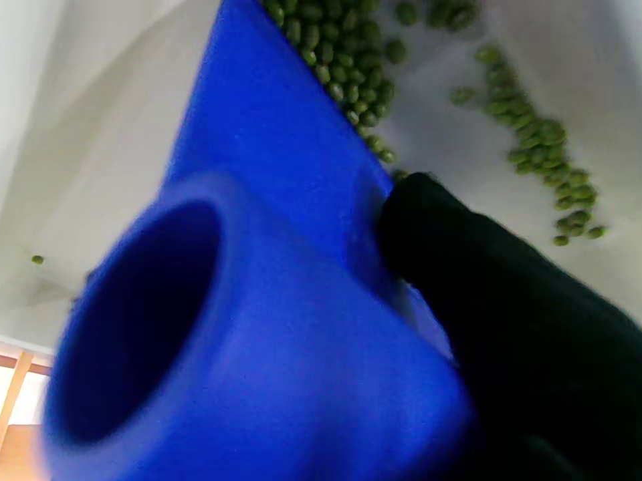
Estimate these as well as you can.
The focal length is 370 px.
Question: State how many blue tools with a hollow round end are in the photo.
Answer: There is one blue tool with a hollow round end.

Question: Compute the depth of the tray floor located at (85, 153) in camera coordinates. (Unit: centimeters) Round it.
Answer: 13

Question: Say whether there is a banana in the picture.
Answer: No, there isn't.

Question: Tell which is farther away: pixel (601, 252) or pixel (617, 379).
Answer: pixel (601, 252)

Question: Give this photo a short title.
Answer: Blue Scoop Among Green Beans

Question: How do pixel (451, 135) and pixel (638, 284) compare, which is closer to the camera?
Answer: pixel (451, 135)

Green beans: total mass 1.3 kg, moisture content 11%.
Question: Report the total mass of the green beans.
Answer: The total mass of the green beans is 1.3 kg.

